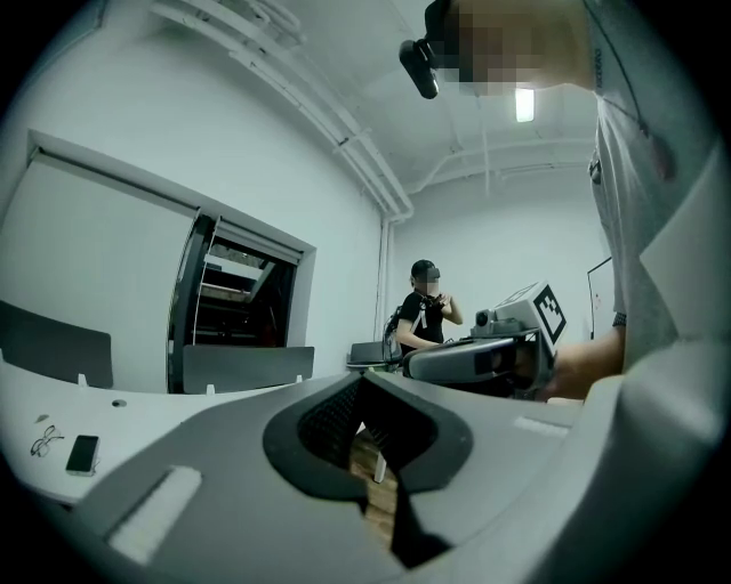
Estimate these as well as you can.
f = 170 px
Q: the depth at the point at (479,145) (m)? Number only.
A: 1.66
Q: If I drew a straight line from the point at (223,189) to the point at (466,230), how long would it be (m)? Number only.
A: 2.55
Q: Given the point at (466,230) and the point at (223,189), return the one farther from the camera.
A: point at (466,230)
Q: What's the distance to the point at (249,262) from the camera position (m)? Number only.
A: 1.18
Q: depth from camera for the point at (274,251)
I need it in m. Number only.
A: 1.24
